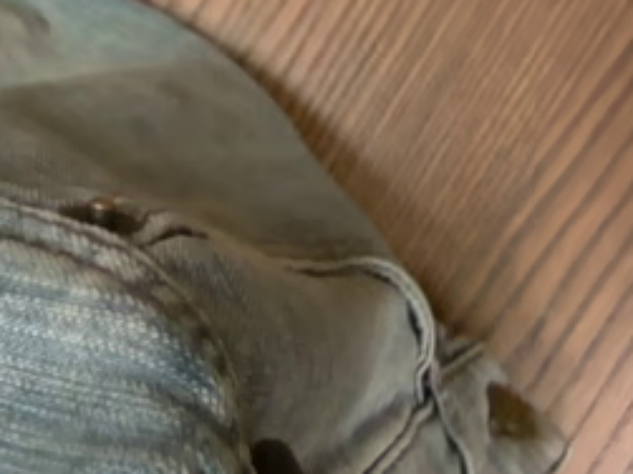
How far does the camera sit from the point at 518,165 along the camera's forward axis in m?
0.293

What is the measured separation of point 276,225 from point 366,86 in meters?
0.059

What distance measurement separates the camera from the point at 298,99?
0.299 metres

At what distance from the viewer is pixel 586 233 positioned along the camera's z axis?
0.961ft

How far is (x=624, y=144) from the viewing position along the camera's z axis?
0.947 feet

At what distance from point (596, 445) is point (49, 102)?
0.739ft

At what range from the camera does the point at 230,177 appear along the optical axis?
291mm

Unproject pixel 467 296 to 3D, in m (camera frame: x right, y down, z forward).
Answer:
(0.052, 0.020, 0.299)

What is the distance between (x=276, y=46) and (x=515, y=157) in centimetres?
9.3

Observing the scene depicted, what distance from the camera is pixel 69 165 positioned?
0.892 ft

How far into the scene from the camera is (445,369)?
0.948 ft

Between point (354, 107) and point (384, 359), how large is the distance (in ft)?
0.292

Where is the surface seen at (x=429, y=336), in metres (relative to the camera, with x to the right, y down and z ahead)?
(0.037, 0.033, 0.285)

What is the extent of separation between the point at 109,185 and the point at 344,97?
90 millimetres

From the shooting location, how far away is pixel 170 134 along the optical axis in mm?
288

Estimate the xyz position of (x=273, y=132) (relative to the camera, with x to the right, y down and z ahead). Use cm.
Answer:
(-1.6, -3.8, 29.5)

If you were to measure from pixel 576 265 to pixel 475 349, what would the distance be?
0.145 feet

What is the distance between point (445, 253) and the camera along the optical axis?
0.979 feet
